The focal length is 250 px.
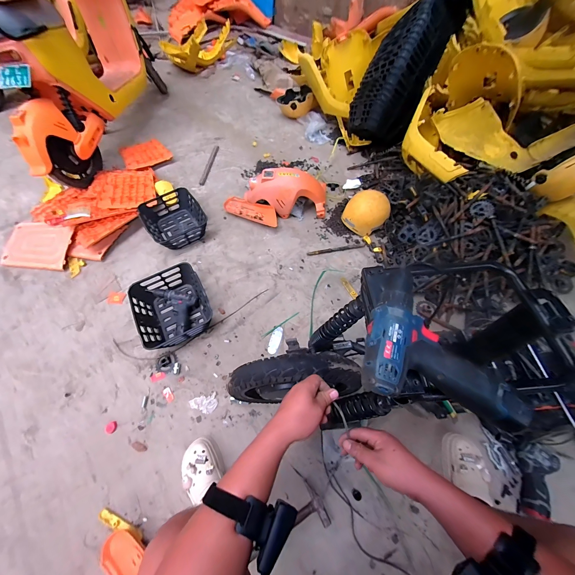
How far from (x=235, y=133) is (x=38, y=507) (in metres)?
2.253

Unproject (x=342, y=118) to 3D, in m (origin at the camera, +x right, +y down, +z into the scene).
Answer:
(0.419, -1.285, 1.892)

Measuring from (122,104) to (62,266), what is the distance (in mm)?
1305

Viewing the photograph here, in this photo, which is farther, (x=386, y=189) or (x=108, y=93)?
(x=108, y=93)

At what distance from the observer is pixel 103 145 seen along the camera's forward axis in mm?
1823

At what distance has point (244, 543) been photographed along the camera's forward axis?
29.2 centimetres

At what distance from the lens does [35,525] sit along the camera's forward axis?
0.764 m

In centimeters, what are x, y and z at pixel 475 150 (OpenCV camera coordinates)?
(116.3, -84.5, 153.8)

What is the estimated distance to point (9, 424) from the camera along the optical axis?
91.8 cm

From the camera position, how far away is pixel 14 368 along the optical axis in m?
1.034

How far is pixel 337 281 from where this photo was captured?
1211mm

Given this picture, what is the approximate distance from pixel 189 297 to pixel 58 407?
2.007ft

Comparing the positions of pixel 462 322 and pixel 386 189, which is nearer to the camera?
pixel 462 322

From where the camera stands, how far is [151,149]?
182.2cm

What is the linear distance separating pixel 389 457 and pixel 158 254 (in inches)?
53.52

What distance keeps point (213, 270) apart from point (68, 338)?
2.247 feet

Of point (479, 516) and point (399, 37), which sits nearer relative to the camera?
point (479, 516)

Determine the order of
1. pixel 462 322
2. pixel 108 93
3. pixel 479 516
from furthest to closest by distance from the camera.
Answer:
pixel 108 93 > pixel 462 322 > pixel 479 516

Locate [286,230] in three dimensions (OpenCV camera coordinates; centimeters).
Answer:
(-0.5, -32.5, 140.7)

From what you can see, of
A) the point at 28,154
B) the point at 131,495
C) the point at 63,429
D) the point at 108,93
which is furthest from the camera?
the point at 108,93

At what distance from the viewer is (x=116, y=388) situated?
97.5 centimetres

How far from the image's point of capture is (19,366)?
103.7 cm

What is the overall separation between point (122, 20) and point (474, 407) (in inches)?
114.18
